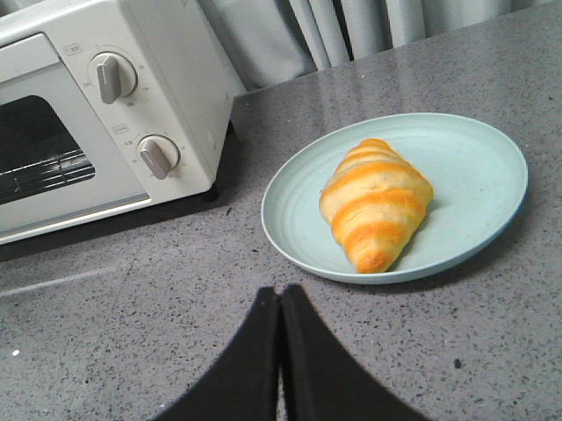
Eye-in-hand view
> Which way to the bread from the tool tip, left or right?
right
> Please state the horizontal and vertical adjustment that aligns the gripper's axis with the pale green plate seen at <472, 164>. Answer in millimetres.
right by 156; down by 25
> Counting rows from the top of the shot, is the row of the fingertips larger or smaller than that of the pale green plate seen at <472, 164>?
Larger.
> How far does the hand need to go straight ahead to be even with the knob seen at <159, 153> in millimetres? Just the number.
277
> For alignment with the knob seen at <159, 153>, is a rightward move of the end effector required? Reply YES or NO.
NO.
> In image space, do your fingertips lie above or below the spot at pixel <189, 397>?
Above.
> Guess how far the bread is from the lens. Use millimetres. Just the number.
299
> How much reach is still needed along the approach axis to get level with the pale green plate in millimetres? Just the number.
239
